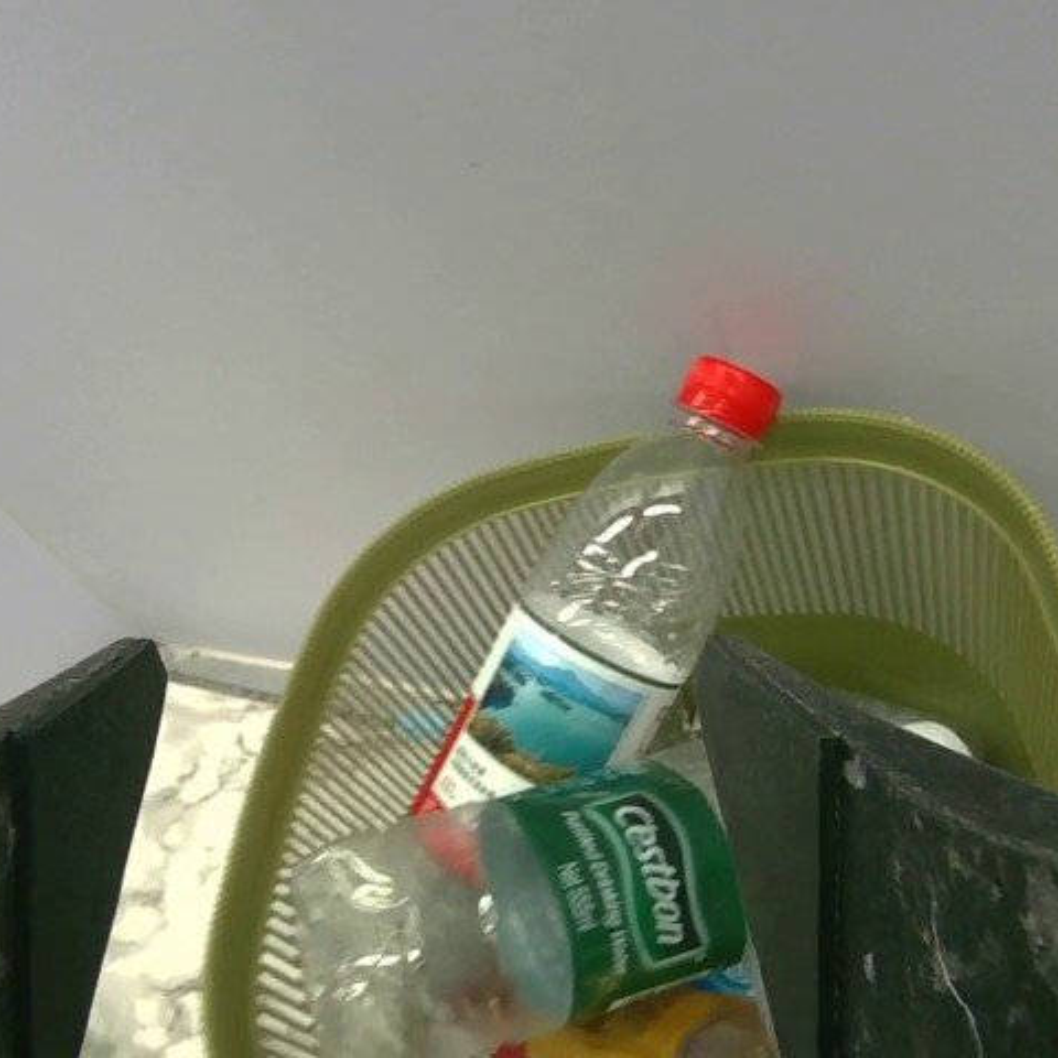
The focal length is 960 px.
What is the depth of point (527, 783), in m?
0.304
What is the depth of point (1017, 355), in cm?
27.9
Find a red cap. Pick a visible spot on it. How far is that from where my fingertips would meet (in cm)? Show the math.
Where the fingertips would meet: at (423, 653), depth ≈ 14.9 cm
Red cap: at (730, 395), depth ≈ 30.5 cm
Ahead = object depth - fingertip depth = 30.5 - 14.9 = 15.6 cm
Right of the fingertips ≈ 9.1 cm
Down from the fingertips ≈ -6.3 cm
Total distance = sqrt(ahead^2 + right^2 + down^2) = sqrt(15.6^2 + 9.1^2 + (-6.3)^2) = 19.1 cm
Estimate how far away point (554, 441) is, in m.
0.405
